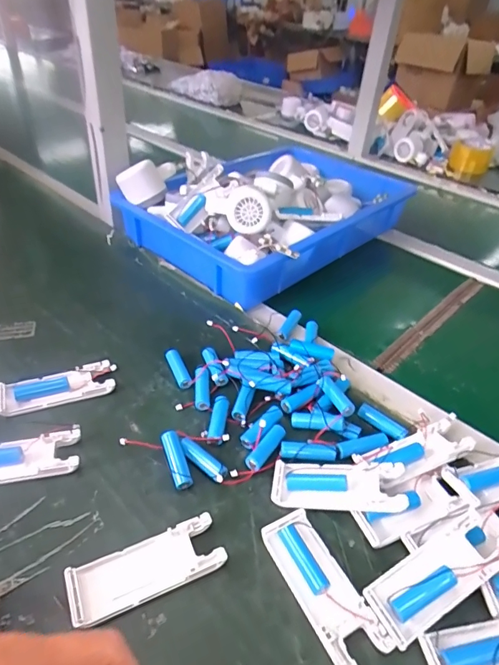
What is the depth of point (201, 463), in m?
0.371
